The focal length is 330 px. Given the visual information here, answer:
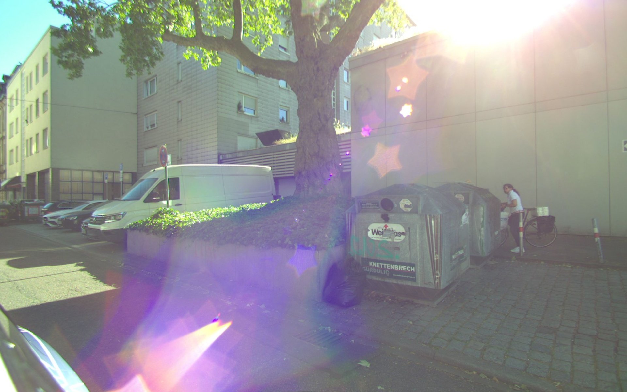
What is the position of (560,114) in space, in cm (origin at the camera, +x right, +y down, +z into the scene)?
(735, -227, 953)

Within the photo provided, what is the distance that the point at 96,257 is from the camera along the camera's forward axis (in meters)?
9.14

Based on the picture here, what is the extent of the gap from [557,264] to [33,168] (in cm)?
3490

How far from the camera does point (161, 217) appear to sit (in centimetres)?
863

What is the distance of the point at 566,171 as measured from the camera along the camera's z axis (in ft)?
30.9

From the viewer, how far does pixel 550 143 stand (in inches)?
381

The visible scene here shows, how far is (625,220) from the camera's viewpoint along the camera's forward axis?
8.65 m

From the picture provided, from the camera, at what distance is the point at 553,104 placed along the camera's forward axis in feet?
31.8

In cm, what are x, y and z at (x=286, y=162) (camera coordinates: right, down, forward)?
(-115, -162, 1691)

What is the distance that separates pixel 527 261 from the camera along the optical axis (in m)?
6.78

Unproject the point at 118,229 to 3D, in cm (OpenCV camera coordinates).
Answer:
(-546, 97, 937)

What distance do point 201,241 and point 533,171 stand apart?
976cm

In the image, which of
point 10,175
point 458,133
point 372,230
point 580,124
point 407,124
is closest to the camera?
point 372,230

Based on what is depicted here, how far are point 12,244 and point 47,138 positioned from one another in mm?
16160

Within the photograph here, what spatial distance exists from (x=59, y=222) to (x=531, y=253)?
1852 centimetres

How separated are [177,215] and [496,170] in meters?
9.94

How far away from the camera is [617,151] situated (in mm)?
8750

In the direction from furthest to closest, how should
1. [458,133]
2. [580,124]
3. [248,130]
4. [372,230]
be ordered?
[248,130] → [458,133] → [580,124] → [372,230]

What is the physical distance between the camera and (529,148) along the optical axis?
395 inches

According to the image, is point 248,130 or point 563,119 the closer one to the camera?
point 563,119

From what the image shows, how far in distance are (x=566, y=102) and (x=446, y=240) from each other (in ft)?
27.5

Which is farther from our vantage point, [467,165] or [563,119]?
[467,165]

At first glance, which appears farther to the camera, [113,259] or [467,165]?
[467,165]
